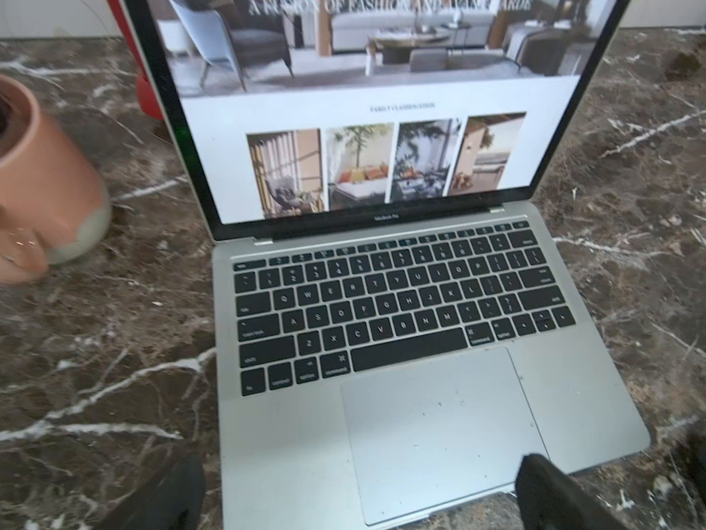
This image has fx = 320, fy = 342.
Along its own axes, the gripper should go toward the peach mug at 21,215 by 20.9 centimeters left and 3.5 centimeters up.
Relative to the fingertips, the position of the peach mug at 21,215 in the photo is higher.
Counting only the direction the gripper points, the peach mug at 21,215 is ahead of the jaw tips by 13.7 centimeters.
